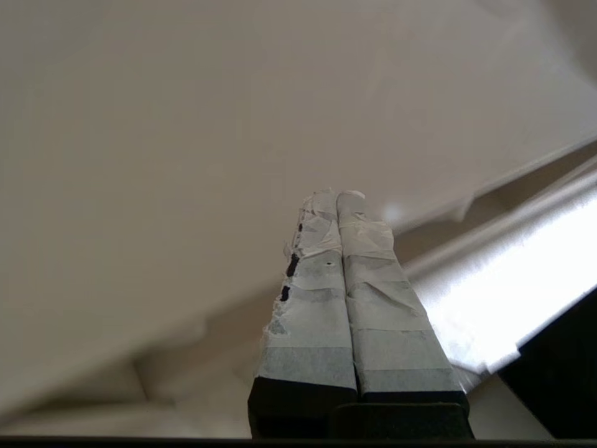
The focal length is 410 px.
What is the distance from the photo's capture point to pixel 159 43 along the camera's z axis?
276 mm

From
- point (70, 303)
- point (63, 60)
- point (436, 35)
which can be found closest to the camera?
point (70, 303)

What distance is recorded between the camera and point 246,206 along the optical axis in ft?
0.799

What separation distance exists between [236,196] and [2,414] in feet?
0.510

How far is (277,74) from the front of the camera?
0.284 metres

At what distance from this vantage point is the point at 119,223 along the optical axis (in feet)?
0.739

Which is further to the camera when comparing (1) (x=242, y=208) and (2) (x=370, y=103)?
(2) (x=370, y=103)

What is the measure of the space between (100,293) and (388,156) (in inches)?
7.79

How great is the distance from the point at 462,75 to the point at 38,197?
1.025 ft

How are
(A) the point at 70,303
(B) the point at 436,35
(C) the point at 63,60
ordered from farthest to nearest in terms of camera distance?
(B) the point at 436,35 > (C) the point at 63,60 > (A) the point at 70,303

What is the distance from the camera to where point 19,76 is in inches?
9.76

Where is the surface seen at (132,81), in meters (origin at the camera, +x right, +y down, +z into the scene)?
(-0.106, -0.091, 0.261)

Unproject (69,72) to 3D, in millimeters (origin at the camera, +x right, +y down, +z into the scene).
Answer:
(-144, -95, 255)

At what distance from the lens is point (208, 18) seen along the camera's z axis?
29.2cm

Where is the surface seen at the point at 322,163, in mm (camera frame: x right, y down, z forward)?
(16, -40, 265)

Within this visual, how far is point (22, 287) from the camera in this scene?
8.01 inches

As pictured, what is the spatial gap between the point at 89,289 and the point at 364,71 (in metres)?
0.234

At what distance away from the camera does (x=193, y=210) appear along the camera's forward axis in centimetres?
23.7

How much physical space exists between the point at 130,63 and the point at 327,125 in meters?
0.135

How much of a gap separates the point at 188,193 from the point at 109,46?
0.119 meters

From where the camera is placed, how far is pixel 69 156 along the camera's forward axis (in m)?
0.234

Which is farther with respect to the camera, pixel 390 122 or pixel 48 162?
pixel 390 122

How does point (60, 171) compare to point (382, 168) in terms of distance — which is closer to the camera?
point (60, 171)
